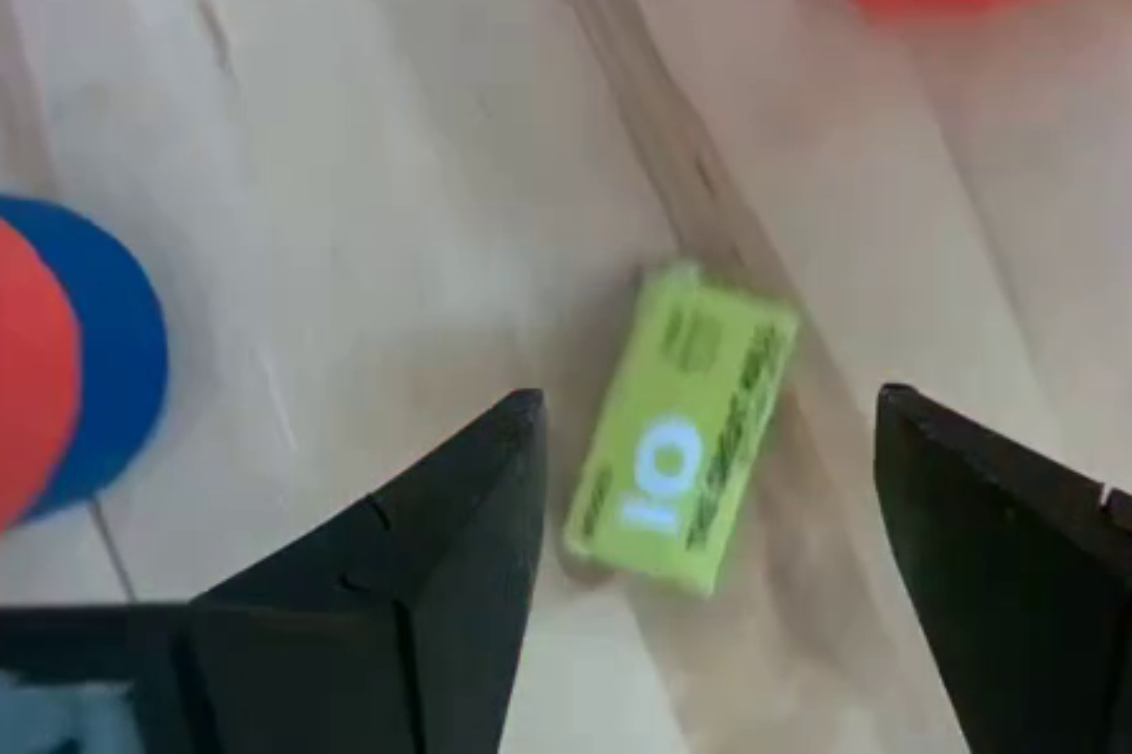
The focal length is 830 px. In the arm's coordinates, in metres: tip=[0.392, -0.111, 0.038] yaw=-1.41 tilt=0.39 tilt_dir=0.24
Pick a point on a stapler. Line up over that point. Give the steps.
Stapler: at (684, 432)
Where the gripper would land: (718, 410)
Gap right in the image ~ -0.006 m
Gap up in the image ~ -0.003 m
Image right, in the arm's axes = (cos(yaw), sin(yaw)) = (cos(-1.41), sin(-1.41)) = (0.160, -0.987)
Image up, in the arm's axes = (-sin(yaw), cos(yaw)) = (0.987, 0.160)
Move = gap right * image right + gap up * image up = -0.006 * (0.160, -0.987) + (-0.003) * (0.987, 0.160) = (-0.004, 0.005) m
Target = tip + move = (0.392, -0.111) + (-0.004, 0.005) = (0.388, -0.106) m
Distance to move = sqrt((-0.004)**2 + 0.005**2) = 0.006 m
Lined up before moving (within 0.02 m)? 0.006 < 0.02, so yes
